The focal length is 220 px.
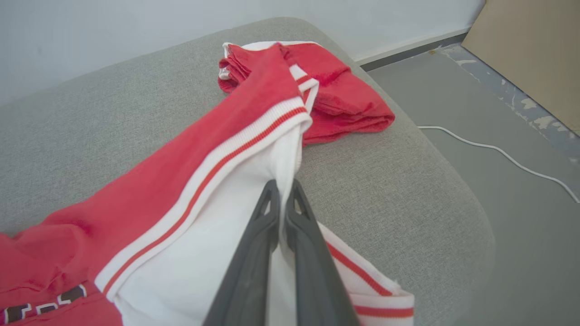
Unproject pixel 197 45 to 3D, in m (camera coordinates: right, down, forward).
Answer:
(-0.148, -0.217, 0.353)

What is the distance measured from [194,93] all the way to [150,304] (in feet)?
0.790

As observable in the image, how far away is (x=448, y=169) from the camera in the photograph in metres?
0.242

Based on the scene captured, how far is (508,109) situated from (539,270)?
0.525 m

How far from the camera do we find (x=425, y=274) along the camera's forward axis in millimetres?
191

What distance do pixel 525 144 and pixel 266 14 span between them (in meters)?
0.821

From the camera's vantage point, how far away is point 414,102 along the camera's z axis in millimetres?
750

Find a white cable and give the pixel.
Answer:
(485,146)

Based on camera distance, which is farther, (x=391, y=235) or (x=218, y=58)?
(x=218, y=58)

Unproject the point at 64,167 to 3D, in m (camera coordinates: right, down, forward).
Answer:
(-0.245, -0.014, 0.233)

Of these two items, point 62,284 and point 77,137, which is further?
point 77,137

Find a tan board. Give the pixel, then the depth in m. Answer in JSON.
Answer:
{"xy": [534, 50], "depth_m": 0.666}

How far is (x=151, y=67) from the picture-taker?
32.1cm

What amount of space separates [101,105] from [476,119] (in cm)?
94.0

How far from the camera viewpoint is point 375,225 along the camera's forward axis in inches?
8.35

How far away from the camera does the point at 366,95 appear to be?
241 mm

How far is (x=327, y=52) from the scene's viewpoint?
294 millimetres

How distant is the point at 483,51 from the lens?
2.676 feet

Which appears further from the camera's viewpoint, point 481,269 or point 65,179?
point 65,179

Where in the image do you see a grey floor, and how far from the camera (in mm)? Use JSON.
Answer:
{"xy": [498, 113], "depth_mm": 706}
